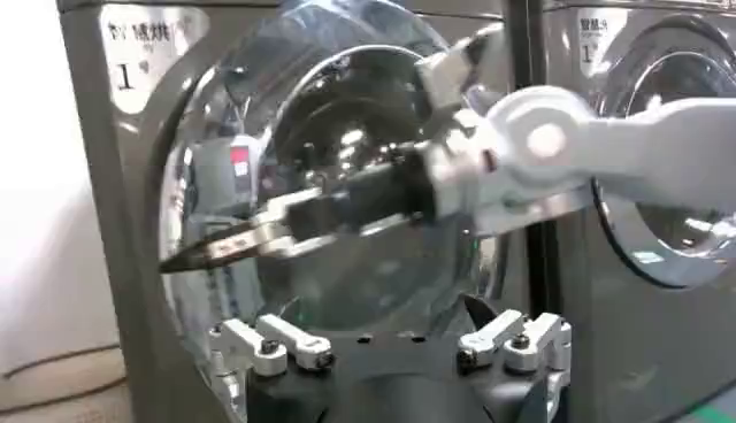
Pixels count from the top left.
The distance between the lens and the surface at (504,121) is 28.2 centimetres.
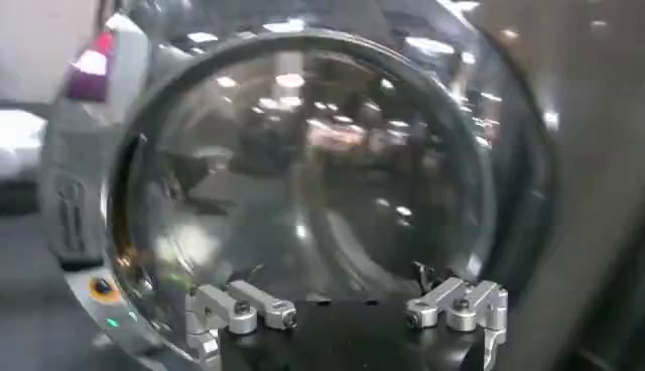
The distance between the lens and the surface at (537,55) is 39.3 centimetres.
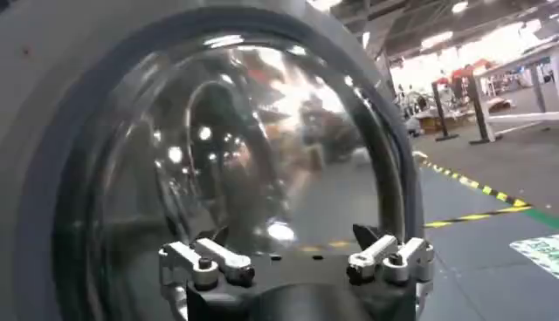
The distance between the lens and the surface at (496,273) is 105.4 centimetres.
